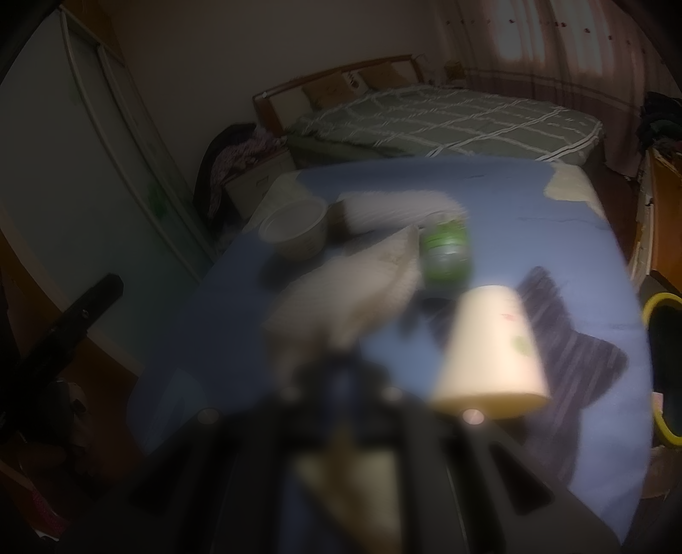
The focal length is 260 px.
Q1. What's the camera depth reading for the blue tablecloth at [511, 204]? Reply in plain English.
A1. The blue tablecloth at [511, 204] sits about 28.8 centimeters away.

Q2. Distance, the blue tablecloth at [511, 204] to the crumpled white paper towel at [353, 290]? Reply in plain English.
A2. They're about 29.9 centimeters apart.

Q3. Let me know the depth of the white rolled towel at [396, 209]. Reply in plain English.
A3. Close to 29.4 centimeters.

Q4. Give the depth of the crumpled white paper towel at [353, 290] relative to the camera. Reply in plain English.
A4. Roughly 12.7 centimeters.

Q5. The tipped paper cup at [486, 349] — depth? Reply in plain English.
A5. It's about 13.7 centimeters away.

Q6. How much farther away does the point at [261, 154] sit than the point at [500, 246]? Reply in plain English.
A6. I'd say 160.9 centimeters.

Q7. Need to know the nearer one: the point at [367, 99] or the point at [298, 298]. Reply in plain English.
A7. The point at [298, 298], by the look of it.

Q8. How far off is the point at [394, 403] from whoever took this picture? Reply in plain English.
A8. Estimated at 6.9 centimeters.

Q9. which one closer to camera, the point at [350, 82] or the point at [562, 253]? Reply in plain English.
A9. Pretty sure it's the point at [562, 253].

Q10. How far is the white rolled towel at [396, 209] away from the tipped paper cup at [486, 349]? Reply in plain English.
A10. The distance is about 20.1 centimeters.

